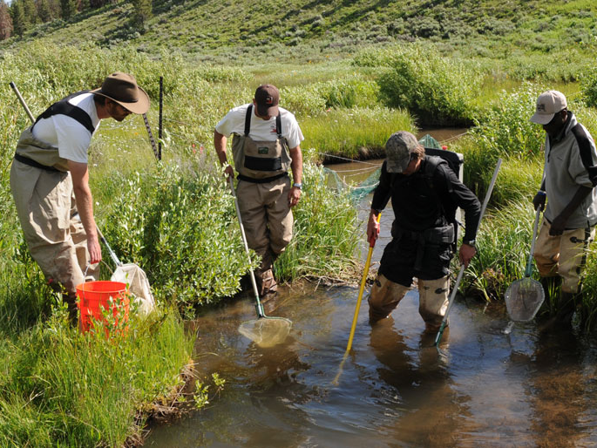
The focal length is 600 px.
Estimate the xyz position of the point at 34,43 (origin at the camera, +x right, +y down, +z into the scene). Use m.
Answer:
(-10.65, -7.32, 25.12)

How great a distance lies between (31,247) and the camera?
461 cm

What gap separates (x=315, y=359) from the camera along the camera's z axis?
551 centimetres

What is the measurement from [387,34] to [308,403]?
61.1 metres

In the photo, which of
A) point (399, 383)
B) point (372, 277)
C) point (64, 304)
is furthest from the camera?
point (372, 277)

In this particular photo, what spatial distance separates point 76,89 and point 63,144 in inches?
750

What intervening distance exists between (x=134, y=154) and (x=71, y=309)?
20.7ft

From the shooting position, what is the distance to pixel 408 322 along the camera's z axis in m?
6.20

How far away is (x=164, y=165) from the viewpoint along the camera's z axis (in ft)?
20.1

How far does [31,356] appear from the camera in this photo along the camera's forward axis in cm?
426

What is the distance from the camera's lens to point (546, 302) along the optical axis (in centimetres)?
592

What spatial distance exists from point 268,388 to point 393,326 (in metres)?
1.69

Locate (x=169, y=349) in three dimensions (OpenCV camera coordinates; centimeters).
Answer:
(-97, 95, 465)

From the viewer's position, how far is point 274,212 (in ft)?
21.2

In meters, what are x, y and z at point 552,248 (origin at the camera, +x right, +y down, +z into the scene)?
(2.41, 0.24, 5.56)

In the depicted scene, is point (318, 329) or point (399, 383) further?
point (318, 329)

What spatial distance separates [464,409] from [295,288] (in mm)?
2946

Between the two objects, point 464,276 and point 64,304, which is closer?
point 64,304

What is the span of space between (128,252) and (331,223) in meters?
2.87

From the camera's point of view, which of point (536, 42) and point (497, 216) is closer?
point (497, 216)

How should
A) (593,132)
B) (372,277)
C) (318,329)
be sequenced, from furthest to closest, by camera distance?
(593,132), (372,277), (318,329)

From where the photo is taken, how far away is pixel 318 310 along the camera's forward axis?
662 cm

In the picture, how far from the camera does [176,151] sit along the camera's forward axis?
7.84 m
